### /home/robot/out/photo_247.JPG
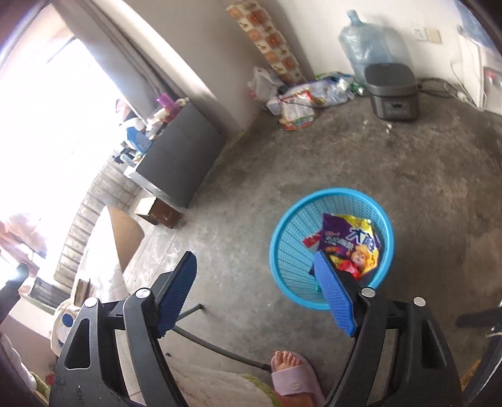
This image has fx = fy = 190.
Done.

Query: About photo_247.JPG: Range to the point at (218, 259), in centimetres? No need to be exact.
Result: 77
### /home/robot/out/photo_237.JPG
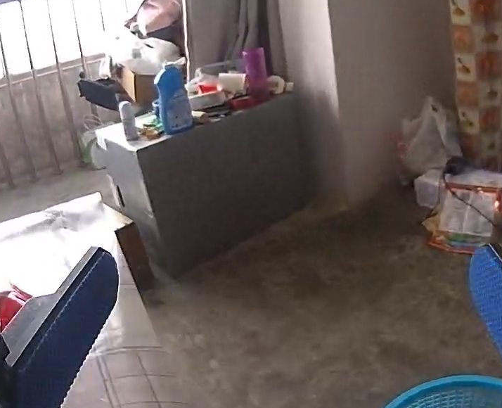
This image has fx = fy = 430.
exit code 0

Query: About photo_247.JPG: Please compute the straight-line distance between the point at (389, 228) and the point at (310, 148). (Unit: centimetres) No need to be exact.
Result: 61
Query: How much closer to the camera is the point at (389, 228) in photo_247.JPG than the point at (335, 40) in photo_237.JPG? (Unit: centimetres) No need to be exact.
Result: 95
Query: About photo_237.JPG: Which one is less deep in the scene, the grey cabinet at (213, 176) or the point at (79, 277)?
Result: point at (79, 277)
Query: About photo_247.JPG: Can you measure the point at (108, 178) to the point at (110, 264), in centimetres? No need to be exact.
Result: 218
